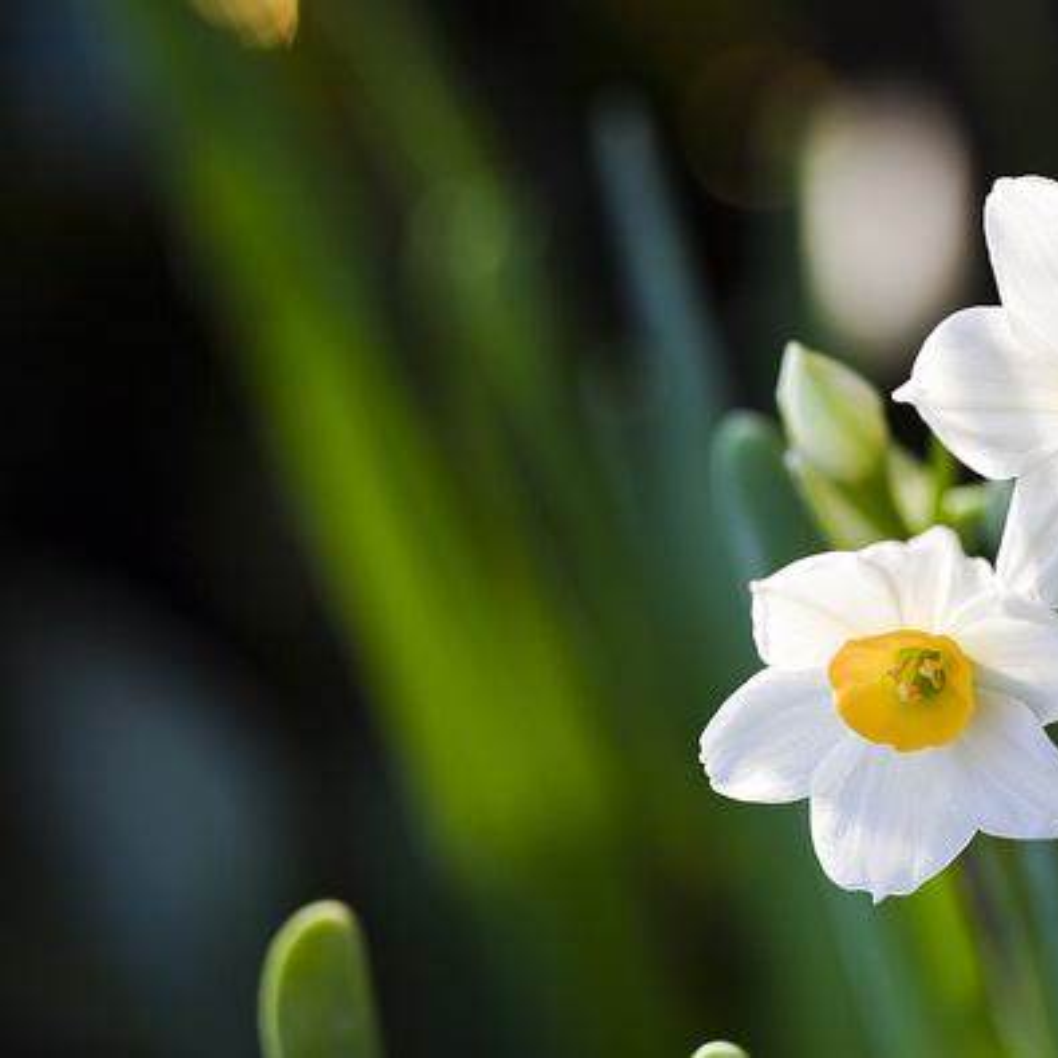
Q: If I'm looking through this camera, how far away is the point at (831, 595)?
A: 209 mm
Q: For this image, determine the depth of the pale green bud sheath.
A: 234 mm
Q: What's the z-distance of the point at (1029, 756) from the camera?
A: 210 mm
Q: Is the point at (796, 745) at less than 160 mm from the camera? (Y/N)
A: N
